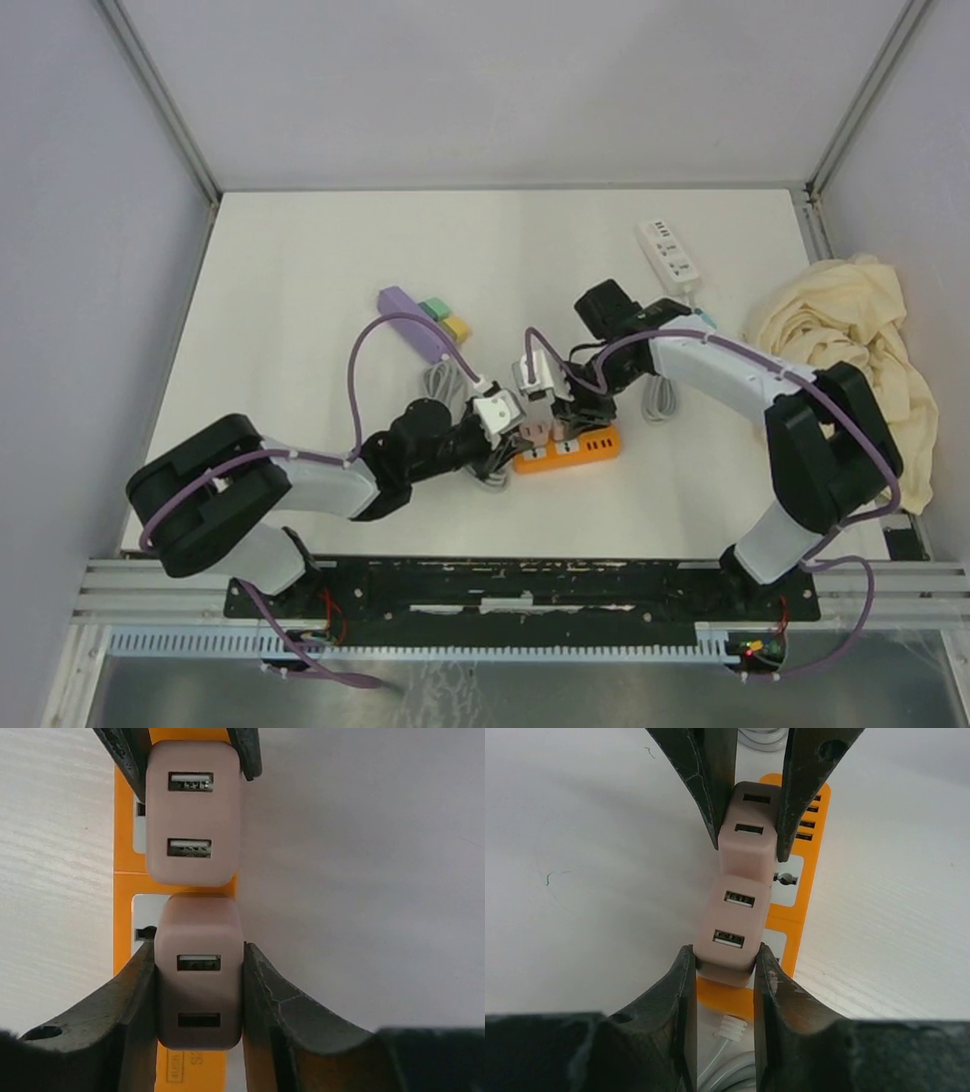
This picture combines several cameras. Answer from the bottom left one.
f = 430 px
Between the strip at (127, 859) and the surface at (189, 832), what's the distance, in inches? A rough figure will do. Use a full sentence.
The direct distance between the strip at (127, 859) and the surface at (189, 832) works out to 2 inches.
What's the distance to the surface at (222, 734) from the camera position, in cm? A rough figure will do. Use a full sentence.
The surface at (222, 734) appears at a camera distance of 15 centimetres.
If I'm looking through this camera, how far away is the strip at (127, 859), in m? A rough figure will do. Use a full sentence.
Looking through the camera, the strip at (127, 859) is about 0.16 metres away.
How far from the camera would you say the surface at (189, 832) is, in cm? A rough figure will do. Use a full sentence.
The surface at (189, 832) appears at a camera distance of 12 centimetres.
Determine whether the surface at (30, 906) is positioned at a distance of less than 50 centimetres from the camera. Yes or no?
yes
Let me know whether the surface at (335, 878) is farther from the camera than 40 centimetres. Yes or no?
no
